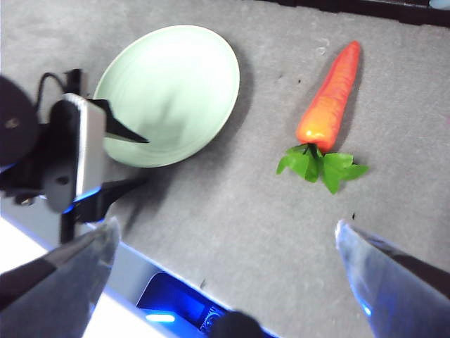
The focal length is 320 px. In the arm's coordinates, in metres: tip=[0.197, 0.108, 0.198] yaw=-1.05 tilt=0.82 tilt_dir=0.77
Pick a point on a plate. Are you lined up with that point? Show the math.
Plate: at (169, 87)
Where the gripper would land, going straight down: (279, 274)
Offset right in the image ≈ -0.131 m
Offset up in the image ≈ 0.238 m
Image right, in the arm's axes = (cos(yaw), sin(yaw)) = (cos(-1.05), sin(-1.05)) = (0.498, -0.867)
Image up, in the arm's axes = (-sin(yaw), cos(yaw)) = (0.867, 0.498)
Move = offset right × image right + offset up × image up = -0.131 × (0.498, -0.867) + 0.238 × (0.867, 0.498) = (0.141, 0.232) m
New position = tip + move = (0.197, 0.108) + (0.141, 0.232) = (0.338, 0.340) m
Distance to move = √(0.141² + 0.232²) = 0.271 m
Lined up (within 0.02 m)? 0.271 ≥ 0.02, so no
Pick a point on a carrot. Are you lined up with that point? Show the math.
Carrot: at (319, 124)
Where the gripper would land, going straight down: (279, 274)
Offset right in the image ≈ 0.051 m
Offset up in the image ≈ 0.133 m
Image right, in the arm's axes = (cos(yaw), sin(yaw)) = (cos(-1.05), sin(-1.05)) = (0.498, -0.867)
Image up, in the arm's axes = (-sin(yaw), cos(yaw)) = (0.867, 0.498)
Move = offset right × image right + offset up × image up = 0.051 × (0.498, -0.867) + 0.133 × (0.867, 0.498) = (0.141, 0.022) m
New position = tip + move = (0.197, 0.108) + (0.141, 0.022) = (0.338, 0.130) m
Distance to move = √(0.141² + 0.022²) = 0.143 m
Lined up (within 0.02 m)? 0.143 ≥ 0.02, so no
